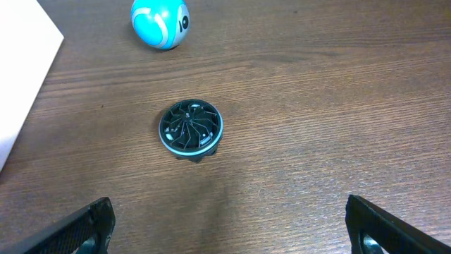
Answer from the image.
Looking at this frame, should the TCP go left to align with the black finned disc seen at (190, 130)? Yes
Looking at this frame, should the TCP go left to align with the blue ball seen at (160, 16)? Yes
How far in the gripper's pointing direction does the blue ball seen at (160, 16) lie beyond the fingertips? ~17.0 centimetres
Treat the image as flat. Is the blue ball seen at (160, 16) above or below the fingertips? Above
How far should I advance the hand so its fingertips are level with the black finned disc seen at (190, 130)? ~9.5 centimetres
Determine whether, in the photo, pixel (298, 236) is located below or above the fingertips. Below
